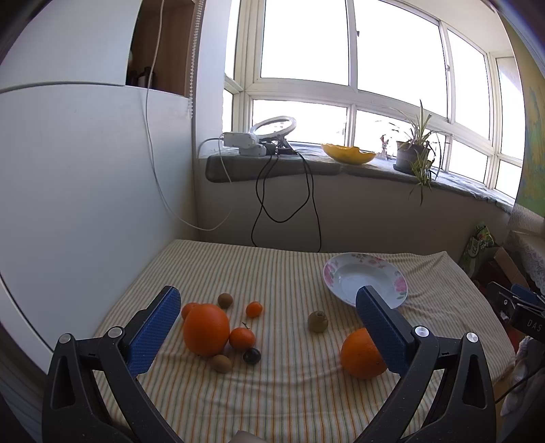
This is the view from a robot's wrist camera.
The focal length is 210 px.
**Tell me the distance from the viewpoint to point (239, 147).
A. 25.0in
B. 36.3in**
A

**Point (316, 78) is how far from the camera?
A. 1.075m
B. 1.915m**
A

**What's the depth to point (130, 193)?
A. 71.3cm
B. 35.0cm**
B

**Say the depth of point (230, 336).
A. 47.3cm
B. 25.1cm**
B

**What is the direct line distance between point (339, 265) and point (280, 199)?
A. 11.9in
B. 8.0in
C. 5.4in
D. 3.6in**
A

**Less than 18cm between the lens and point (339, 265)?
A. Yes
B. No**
B

